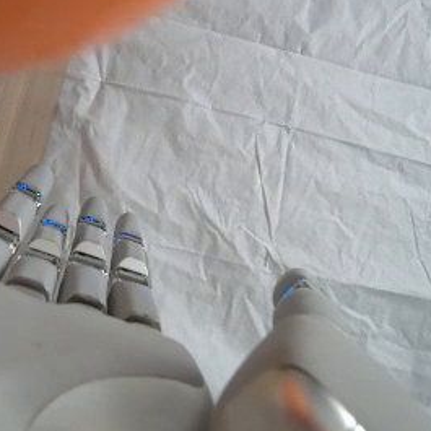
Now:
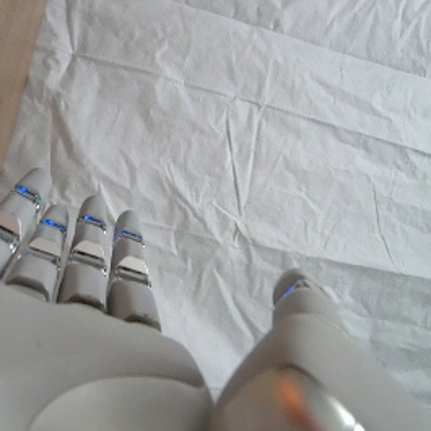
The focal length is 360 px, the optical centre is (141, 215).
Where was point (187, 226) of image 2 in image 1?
[217, 252]
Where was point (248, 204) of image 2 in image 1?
[278, 228]
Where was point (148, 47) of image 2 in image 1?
[176, 74]
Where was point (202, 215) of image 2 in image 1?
[231, 240]
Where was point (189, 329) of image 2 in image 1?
[220, 357]
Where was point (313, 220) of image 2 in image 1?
[347, 245]
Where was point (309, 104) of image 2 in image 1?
[340, 127]
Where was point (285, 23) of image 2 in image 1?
[313, 46]
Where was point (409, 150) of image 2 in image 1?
out of view
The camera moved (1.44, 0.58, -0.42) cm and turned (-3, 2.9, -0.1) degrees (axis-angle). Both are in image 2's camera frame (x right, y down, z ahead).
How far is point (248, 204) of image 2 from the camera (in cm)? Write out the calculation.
In image 1: (278, 228)
Lens distortion: small
Corrected for the turn = (278, 228) rotated by (3, -2.9, 0.1) degrees = (257, 209)
Disparity in x = 257 - 248 = 9 px, too small to triangulate
Estimated depth: about 55.6 cm
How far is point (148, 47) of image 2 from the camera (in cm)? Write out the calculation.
In image 1: (176, 74)
Lens distortion: small, but non-square pixels can throw off triangulation
Estimated depth: about 53.5 cm
